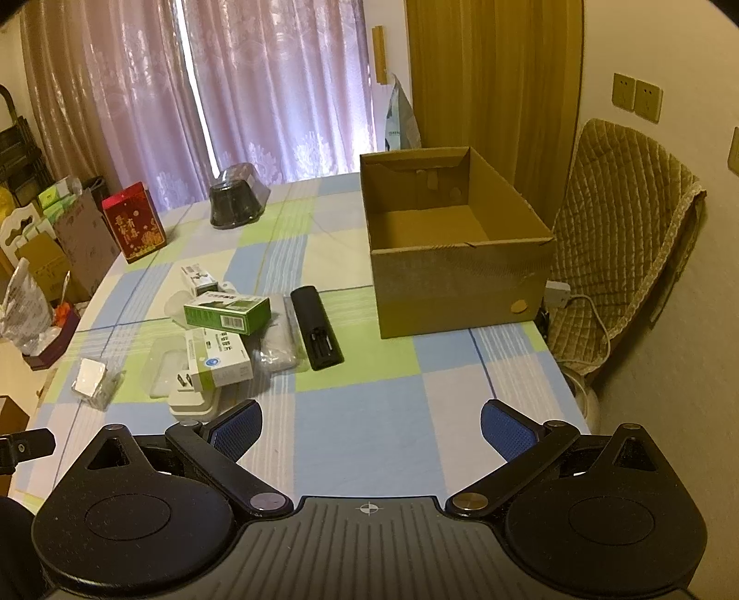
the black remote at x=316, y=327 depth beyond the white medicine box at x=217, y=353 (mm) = 74
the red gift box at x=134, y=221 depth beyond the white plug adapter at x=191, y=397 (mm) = 243
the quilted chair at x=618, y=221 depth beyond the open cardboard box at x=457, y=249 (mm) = 286
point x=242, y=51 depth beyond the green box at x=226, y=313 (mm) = 720
